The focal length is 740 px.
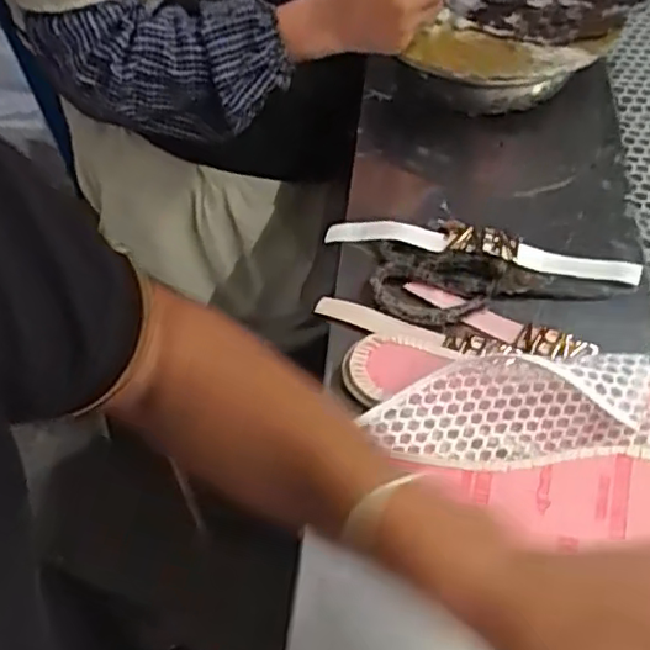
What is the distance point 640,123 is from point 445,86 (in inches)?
8.37

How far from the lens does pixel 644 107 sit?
76.1 centimetres

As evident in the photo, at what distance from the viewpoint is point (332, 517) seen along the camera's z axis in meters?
0.312

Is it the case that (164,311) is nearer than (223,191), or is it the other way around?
(164,311)

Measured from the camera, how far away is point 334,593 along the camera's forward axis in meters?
0.441

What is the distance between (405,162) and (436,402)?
0.369 meters

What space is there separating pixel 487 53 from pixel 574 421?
14.58 inches

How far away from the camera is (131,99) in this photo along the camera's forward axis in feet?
2.315

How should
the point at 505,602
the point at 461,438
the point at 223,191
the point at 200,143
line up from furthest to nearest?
the point at 223,191 > the point at 200,143 > the point at 461,438 > the point at 505,602

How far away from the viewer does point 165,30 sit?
688 mm

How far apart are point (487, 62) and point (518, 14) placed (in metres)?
0.082

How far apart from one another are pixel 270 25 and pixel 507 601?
56.8cm

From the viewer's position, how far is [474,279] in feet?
1.908

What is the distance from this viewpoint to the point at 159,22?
2.260ft

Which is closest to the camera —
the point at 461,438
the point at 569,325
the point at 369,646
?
the point at 369,646

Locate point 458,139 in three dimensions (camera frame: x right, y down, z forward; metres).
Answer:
(0.135, -0.179, 0.743)

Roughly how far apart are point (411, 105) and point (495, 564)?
0.581 metres

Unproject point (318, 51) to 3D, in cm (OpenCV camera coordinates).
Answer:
(-0.1, -24.3, 70.1)

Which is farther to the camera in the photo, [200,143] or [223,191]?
[223,191]

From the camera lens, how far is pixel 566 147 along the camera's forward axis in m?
0.732

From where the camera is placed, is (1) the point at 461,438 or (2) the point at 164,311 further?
(1) the point at 461,438

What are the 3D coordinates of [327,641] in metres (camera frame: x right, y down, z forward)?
(0.002, 0.195, 0.438)

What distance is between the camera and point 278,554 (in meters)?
1.183
